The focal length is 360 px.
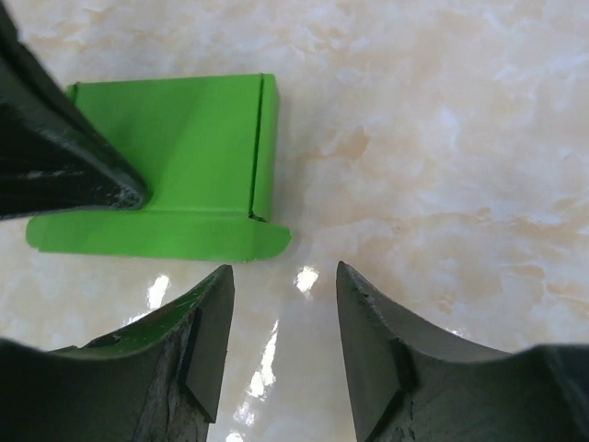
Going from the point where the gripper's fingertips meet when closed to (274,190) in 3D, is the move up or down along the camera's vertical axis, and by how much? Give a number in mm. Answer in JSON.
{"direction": "up", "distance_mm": 40}

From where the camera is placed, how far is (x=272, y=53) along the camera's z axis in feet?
0.749

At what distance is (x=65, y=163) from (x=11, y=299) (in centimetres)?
13.6

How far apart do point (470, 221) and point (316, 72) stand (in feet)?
0.411

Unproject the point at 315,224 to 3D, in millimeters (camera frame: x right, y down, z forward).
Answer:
(12, 0, 202)

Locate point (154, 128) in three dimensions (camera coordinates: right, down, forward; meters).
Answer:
(-0.079, -0.054, 0.203)

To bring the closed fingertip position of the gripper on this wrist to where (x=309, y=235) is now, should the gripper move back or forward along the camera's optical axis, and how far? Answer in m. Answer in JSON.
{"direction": "forward", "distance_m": 0.052}

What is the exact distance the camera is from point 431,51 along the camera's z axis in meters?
0.210

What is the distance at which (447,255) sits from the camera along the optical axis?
186mm

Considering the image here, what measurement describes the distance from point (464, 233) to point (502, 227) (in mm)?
19

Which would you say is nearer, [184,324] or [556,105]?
[184,324]

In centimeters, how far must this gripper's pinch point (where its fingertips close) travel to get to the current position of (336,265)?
5.4

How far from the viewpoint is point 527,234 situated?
0.595ft

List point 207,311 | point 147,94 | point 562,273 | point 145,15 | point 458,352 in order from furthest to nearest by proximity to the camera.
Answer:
point 145,15
point 147,94
point 562,273
point 207,311
point 458,352

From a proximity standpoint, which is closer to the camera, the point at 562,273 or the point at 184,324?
the point at 184,324

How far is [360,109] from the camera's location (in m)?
0.210

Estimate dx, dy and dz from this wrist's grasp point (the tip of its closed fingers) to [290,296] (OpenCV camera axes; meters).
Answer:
(0.001, 0.019, 0.048)

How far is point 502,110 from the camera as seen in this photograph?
19.5 cm

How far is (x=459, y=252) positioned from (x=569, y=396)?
0.543 feet

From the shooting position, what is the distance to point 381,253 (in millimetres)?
193

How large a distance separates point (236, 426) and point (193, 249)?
0.316 feet

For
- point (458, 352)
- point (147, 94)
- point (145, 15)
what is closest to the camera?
point (458, 352)

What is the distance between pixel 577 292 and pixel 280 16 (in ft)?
0.758

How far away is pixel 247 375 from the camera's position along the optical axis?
0.193m

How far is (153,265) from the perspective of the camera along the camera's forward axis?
0.705 ft

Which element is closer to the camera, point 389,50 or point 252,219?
point 252,219

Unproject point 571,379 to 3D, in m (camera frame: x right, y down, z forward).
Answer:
(0.025, 0.014, 0.032)
